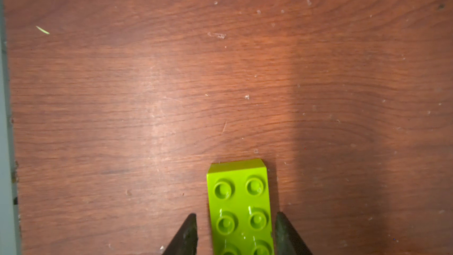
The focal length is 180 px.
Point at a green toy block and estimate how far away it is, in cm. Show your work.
Position in the image: (238, 191)
Endpoints: (211, 227), (271, 221)
Apparent span = √((271 - 211)² + (227 - 221)²) = 60 px
Actual span ≈ 3.1 cm
Depth = focal length × actual span / apparent span = 180 × 3.1 / 60 = 9.3 cm
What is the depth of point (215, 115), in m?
0.107
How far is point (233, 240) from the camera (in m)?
0.091
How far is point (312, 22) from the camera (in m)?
0.106
